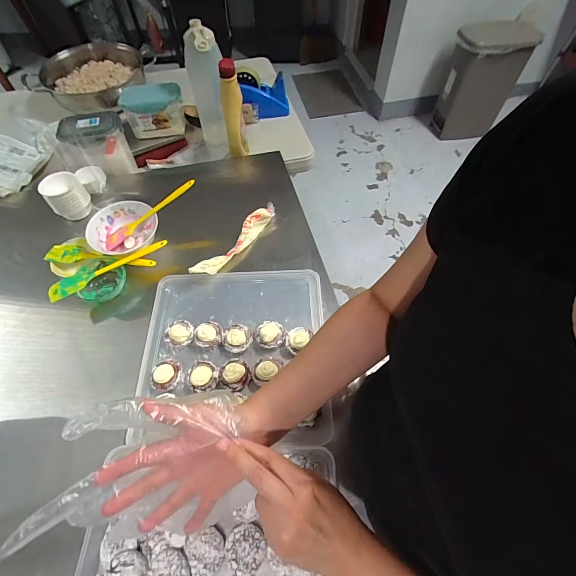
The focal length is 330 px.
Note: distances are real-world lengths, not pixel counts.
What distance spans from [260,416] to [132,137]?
2.730ft

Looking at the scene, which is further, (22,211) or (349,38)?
(349,38)

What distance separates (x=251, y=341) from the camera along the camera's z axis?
1.755ft

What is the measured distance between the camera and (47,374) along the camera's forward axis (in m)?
0.523

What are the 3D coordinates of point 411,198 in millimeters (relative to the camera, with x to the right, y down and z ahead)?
(659, -478, 1754)

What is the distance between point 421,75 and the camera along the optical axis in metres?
1.804

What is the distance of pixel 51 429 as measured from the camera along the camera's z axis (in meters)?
0.565

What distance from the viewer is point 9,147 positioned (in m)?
0.797

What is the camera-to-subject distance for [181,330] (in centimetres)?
54.4

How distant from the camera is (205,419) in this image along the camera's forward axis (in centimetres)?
29.7

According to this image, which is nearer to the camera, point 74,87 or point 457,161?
point 74,87

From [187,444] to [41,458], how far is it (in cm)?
41.4

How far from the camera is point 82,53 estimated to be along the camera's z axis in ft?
3.431

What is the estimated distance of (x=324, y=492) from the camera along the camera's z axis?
0.907 ft

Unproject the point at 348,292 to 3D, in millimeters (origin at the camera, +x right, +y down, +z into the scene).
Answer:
(272, 19, 1475)

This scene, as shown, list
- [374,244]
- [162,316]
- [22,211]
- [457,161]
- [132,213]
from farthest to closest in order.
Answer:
[457,161] > [374,244] > [22,211] > [132,213] > [162,316]

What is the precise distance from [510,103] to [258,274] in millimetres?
2498

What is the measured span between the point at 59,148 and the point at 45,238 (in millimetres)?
193

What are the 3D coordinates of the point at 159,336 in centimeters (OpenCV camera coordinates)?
(-21.9, 8.2, 56.0)

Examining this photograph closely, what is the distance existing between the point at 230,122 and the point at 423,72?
5.102ft

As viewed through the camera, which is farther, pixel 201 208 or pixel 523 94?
pixel 523 94

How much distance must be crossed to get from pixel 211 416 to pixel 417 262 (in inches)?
9.58

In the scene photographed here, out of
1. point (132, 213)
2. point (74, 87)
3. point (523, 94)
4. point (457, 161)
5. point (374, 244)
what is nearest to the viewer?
point (132, 213)
